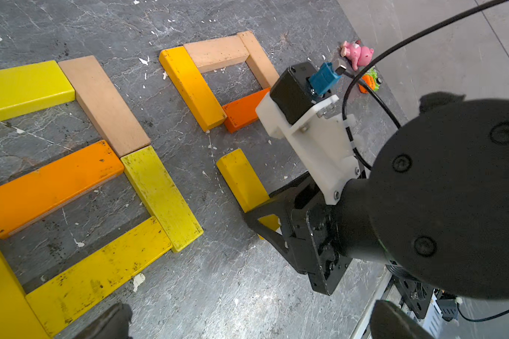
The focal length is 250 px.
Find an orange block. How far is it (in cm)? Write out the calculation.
Pixel: (31, 196)
Edges: (39, 169), (58, 208)
Size in the image = √((58 - 39)² + (208 - 169)²) = 43 px
Real size ≈ 3.0 cm
Distance = focal length · real size / size in the image = 250 · 3.0 / 43 = 17.4 cm
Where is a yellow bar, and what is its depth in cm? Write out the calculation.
Pixel: (66, 297)
Edges: (89, 256), (112, 292)
Size in the image = √((112 - 89)² + (292 - 256)²) = 43 px
Real size ≈ 2.9 cm
Distance = focal length · real size / size in the image = 250 · 2.9 / 43 = 16.9 cm
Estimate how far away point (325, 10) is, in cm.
52.8
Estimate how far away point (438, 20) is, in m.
0.526
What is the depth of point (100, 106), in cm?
21.2
